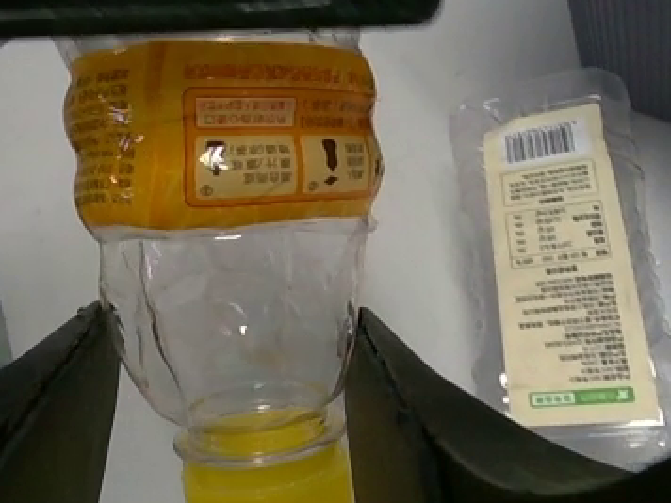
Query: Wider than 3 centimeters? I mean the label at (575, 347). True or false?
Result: True
